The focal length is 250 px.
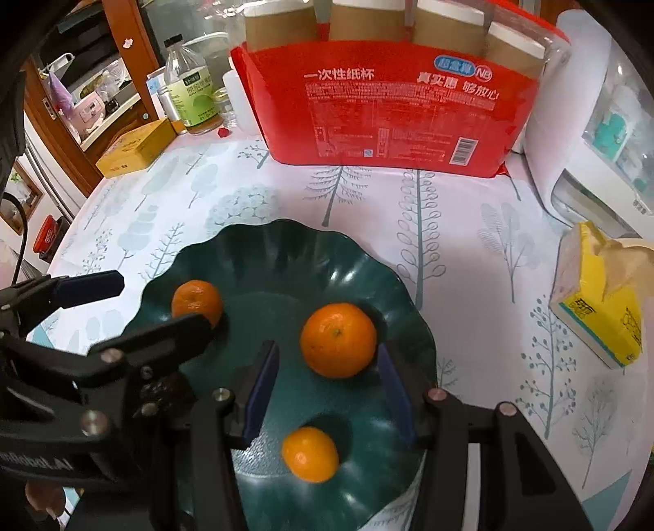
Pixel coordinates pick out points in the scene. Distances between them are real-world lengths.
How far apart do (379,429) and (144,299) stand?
0.685ft

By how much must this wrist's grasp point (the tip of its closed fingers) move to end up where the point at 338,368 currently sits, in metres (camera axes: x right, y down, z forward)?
(0.005, 0.013, 0.007)

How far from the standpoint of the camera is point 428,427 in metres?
0.07

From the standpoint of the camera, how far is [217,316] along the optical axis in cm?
16.6

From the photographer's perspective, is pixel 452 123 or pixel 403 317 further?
pixel 452 123

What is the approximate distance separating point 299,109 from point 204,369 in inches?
9.07

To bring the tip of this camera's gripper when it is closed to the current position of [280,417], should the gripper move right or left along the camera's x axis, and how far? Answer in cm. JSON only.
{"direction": "left", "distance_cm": 3.3}

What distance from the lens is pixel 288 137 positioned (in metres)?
0.22

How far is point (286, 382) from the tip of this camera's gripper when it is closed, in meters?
0.05

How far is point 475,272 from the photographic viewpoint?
18.7 cm

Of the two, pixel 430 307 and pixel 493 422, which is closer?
pixel 493 422

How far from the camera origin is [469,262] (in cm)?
19.2

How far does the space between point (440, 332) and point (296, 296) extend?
11.0 cm

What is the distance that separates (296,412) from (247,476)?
64mm

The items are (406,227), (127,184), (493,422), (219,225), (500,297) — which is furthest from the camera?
(127,184)

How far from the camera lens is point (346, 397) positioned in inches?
5.87

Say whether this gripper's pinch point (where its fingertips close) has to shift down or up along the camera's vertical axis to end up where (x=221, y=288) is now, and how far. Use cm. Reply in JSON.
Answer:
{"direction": "up", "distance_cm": 3.1}

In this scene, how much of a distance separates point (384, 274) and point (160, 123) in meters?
0.47

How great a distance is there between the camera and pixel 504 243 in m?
0.20

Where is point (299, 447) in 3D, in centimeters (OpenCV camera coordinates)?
(-1.6, 9.2, 11.5)

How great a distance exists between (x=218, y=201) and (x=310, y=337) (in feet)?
0.65

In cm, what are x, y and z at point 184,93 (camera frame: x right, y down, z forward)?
(-22.3, -29.1, 25.7)

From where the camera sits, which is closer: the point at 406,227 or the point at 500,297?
the point at 500,297

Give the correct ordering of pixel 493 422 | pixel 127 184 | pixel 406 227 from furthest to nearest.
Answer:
pixel 127 184, pixel 406 227, pixel 493 422

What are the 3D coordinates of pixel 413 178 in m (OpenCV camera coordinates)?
(0.092, -0.110, 0.240)

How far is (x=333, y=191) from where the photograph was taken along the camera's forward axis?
238 millimetres

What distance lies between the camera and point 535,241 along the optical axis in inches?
7.65
